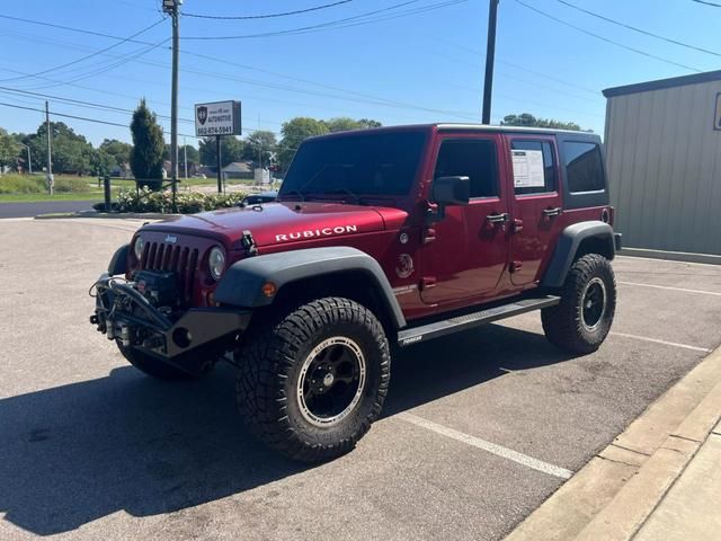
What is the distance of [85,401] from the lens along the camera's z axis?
4.31 metres

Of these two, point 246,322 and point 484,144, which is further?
point 484,144

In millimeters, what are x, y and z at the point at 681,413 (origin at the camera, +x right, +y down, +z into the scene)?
(2225, 989, 4164)

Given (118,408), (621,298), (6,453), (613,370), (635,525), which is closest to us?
(635,525)

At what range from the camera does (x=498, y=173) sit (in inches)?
187

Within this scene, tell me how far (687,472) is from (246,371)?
2.48 meters

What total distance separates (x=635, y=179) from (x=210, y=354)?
44.5 feet

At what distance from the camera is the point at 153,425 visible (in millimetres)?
3945

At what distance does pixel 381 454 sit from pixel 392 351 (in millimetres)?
1560

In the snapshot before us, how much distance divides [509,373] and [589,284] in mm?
1239

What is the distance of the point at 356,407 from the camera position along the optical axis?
3604mm

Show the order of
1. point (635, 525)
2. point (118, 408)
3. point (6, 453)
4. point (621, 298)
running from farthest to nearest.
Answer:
point (621, 298)
point (118, 408)
point (6, 453)
point (635, 525)

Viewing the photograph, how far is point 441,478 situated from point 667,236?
41.9 feet

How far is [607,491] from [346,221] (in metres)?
2.11

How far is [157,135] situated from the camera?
24875 mm

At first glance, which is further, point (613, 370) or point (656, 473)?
point (613, 370)

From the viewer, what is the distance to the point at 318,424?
3.41m

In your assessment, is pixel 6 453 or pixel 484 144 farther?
pixel 484 144

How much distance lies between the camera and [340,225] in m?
3.72

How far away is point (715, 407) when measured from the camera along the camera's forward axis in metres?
4.19

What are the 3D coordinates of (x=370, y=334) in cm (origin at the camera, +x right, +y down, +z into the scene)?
(6, 38, 357)

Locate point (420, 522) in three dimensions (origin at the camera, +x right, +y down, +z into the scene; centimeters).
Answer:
(28, 119, 283)

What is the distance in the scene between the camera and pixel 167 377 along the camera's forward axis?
4.70m
